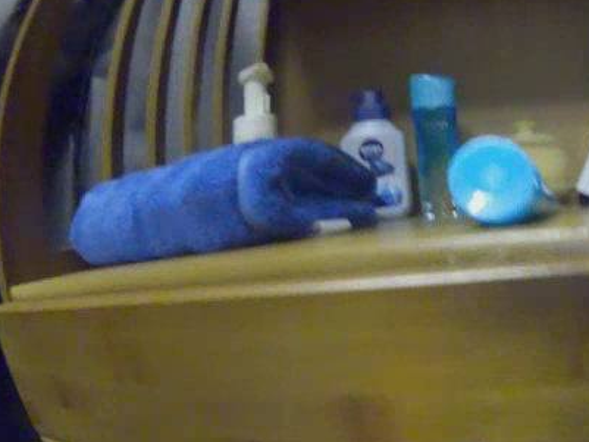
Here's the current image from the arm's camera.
> What distance separates the rolled blue towel near column 221, row 197 from the camera? Give it in centimetres. A rough figure will do. Leave out the unit.
24
> distance from camera to the blue bottle near column 434, row 134? Give it in centimetres. A rough figure will do. Leave out the unit.
39
> I need to know which of point column 235, row 430 and the white bottle near column 375, row 149 is farther from the camera.
white bottle near column 375, row 149
> What's the z-distance of the blue round lid near column 495, row 181 from the camera? Give it in centimetres. A rough figure will do. Leave out the unit.
16
> Can you tell how far the pump bottle near column 254, row 104 is from the camera? Give it in centimetres. A rough figure will do. Leave out the unit.
46
> How far into the scene is point column 338, row 312, counting from the camera? Give it in centimetres. A rough figure will do. Leave out the unit.
14
